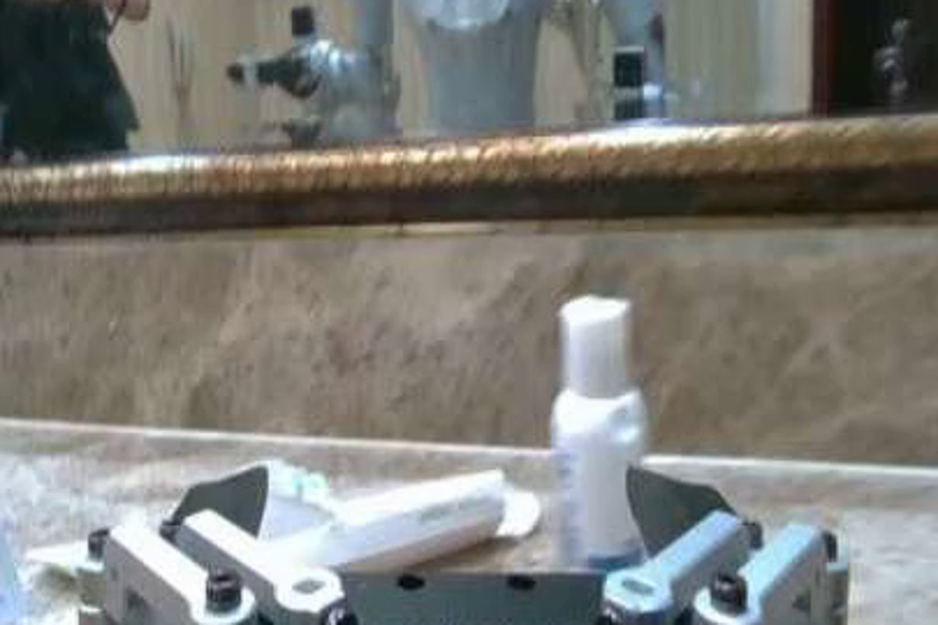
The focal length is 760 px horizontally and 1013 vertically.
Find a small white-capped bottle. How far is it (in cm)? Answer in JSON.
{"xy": [601, 420], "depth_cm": 31.4}
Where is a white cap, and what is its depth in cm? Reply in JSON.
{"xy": [596, 322], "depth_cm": 31.3}
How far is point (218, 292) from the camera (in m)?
0.62
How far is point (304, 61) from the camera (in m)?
1.20
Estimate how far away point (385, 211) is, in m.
0.57
